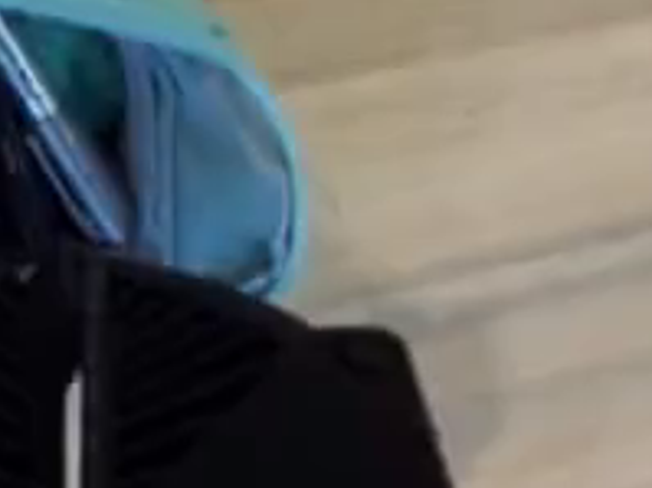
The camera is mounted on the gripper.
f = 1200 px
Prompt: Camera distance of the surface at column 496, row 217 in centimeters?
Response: 42.5

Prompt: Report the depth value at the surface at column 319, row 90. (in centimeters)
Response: 36.2

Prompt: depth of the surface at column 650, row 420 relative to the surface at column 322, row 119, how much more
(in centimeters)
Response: 16.2

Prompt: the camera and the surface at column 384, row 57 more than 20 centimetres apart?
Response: yes

